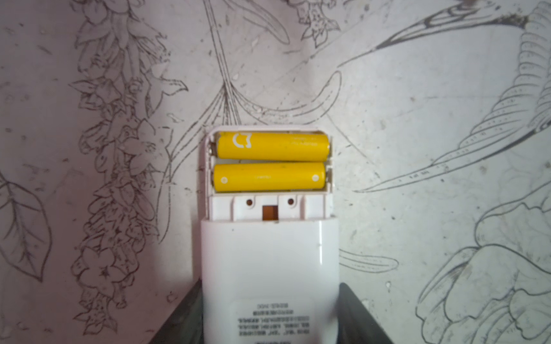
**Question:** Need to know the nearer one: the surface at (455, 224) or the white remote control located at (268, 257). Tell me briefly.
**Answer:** The white remote control located at (268, 257).

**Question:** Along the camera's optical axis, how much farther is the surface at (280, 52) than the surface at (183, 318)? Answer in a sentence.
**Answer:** That's about 2.4 cm.

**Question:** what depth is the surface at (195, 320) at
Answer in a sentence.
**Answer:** The camera is 7.6 cm from the surface at (195, 320).

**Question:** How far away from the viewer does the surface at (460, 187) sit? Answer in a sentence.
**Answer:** The surface at (460, 187) sits about 10.6 cm away.

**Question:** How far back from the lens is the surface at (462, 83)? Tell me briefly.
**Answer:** Estimated at 10.4 cm.

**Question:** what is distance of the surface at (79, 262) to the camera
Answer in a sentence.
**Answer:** That's 9.1 cm.

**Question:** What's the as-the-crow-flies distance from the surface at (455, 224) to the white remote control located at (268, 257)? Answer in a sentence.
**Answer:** My estimate is 9.4 cm.

